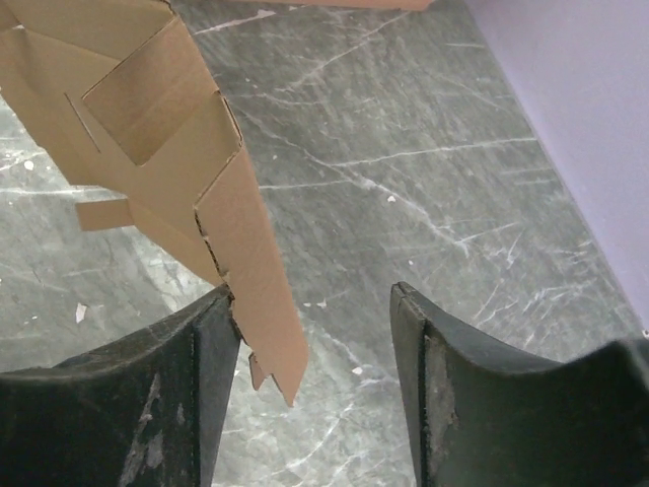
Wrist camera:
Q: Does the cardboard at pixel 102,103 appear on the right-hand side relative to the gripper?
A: No
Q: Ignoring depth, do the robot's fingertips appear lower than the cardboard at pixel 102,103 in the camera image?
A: Yes.
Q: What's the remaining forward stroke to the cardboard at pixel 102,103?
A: Around 15 mm to go.
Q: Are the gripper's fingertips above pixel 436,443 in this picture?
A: Yes.
